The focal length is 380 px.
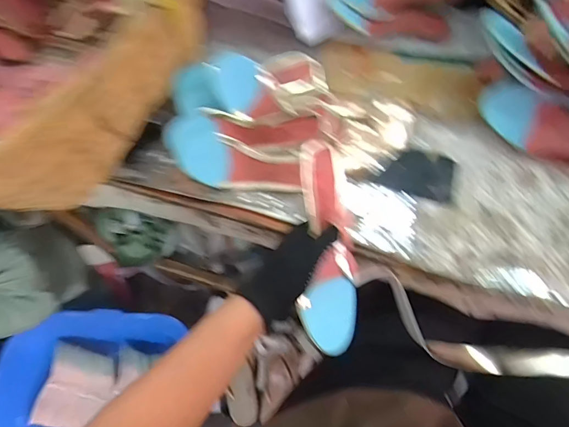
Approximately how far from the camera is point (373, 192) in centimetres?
52.4

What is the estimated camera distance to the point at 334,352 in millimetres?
378

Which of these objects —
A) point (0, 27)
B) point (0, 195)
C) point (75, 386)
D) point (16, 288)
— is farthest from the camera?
point (75, 386)

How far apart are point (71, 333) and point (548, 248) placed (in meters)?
1.175

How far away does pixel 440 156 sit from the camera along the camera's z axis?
0.538 metres

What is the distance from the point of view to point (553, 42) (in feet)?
1.591

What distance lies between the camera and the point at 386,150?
0.553 metres

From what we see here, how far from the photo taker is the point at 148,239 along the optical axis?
3.506ft

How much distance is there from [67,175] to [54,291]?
0.720 m

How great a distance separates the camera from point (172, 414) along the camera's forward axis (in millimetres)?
341

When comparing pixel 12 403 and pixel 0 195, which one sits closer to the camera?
pixel 0 195

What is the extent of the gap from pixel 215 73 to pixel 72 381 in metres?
1.052

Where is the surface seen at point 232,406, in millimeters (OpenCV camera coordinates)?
(-147, 539, 1060)

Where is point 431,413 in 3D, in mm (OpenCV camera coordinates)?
(182, 247, 468)

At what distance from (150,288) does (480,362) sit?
0.964 m

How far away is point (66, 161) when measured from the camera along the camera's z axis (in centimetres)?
42.3

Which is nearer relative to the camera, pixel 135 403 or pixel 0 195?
pixel 135 403

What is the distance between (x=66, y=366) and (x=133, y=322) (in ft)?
0.756

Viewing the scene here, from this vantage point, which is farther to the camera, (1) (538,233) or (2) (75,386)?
(2) (75,386)

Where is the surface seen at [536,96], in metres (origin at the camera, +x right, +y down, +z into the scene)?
(0.331, -0.153, 0.497)

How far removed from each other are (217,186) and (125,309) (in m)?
0.788

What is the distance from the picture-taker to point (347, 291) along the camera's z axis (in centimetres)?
40.1

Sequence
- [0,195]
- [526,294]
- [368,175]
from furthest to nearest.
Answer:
[368,175], [526,294], [0,195]
